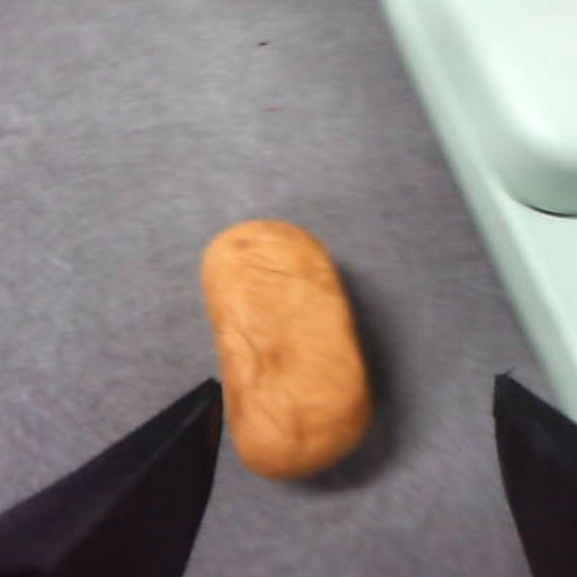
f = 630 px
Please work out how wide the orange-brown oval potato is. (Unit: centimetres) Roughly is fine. 4 centimetres
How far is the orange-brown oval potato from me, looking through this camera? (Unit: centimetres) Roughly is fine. 20 centimetres
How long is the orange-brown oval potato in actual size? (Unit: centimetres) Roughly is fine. 9 centimetres
